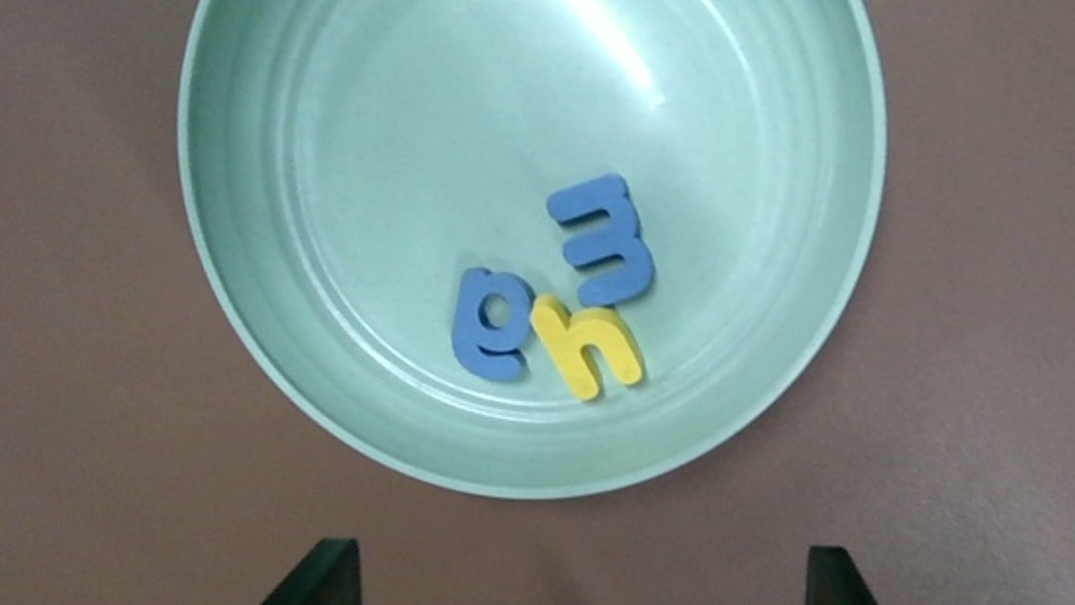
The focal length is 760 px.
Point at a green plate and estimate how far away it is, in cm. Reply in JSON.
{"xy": [353, 53], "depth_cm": 23.2}
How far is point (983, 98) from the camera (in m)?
0.221
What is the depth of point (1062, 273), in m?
0.224
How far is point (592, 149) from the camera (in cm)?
23.0
